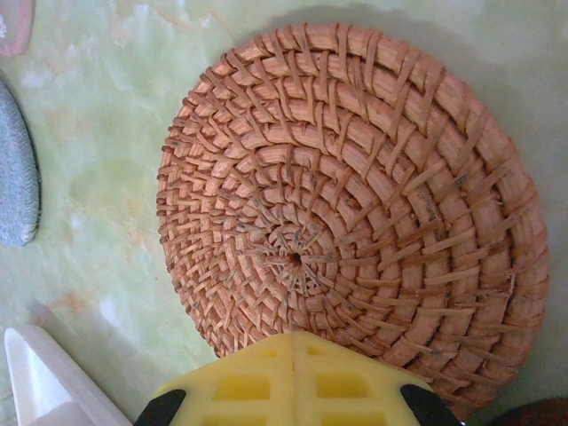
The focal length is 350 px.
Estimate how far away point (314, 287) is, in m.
0.087
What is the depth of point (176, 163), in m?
0.105
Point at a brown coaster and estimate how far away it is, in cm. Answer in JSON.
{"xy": [348, 200], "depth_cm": 7.7}
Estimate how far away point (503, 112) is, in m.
0.061
